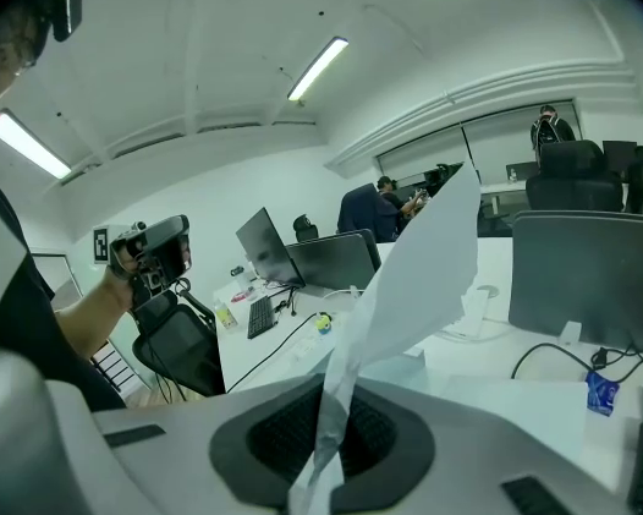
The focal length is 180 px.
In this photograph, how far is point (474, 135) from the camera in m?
2.16

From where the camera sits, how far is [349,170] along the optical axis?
13.673 ft

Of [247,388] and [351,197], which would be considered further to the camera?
[351,197]

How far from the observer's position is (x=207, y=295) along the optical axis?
257.2 cm

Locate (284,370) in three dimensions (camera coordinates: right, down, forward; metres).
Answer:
(-0.110, 0.321, 0.468)

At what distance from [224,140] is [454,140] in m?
3.98

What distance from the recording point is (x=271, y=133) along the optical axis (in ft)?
11.30

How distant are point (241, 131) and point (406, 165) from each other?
3.26 metres

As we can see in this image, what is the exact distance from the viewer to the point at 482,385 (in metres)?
0.22

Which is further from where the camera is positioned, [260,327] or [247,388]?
[260,327]

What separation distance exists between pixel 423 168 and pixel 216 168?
3.70 metres

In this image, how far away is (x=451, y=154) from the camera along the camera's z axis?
261.4cm

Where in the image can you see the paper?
(421, 272)

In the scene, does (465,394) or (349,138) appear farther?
(349,138)

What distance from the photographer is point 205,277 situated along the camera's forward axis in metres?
2.60

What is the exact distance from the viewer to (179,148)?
2.54m

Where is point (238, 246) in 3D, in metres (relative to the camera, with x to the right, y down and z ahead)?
(-1.354, -0.199, 2.920)

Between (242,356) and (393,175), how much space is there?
4.17m
